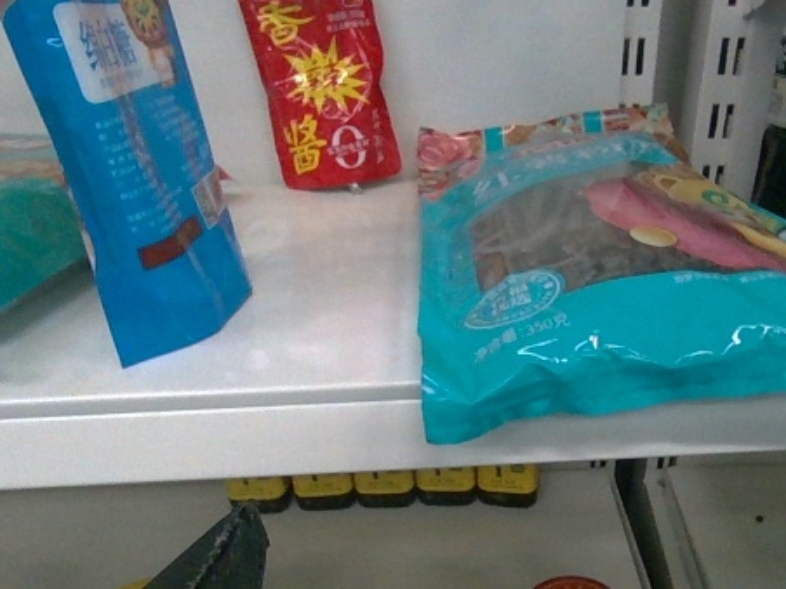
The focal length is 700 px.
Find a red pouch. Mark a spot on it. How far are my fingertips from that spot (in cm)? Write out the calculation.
Where the fingertips would meet: pixel (545, 536), depth ≈ 10.0 cm
Red pouch: pixel (308, 18), depth ≈ 50.3 cm
Forward = object depth - fingertip depth = 50.3 - 10.0 = 40.3 cm
Right of the fingertips ≈ -13.6 cm
Down from the fingertips ≈ -28.6 cm
Distance = √(forward² + right² + down²) = √(40.3² + (-13.6)² + (-28.6)²) = 51.3 cm
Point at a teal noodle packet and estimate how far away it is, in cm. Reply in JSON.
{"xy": [599, 282], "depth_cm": 27.9}
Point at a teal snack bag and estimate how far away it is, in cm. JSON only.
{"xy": [89, 23], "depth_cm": 25.3}
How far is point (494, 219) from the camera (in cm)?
39.0
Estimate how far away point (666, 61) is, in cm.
56.7
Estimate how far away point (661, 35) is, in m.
0.557
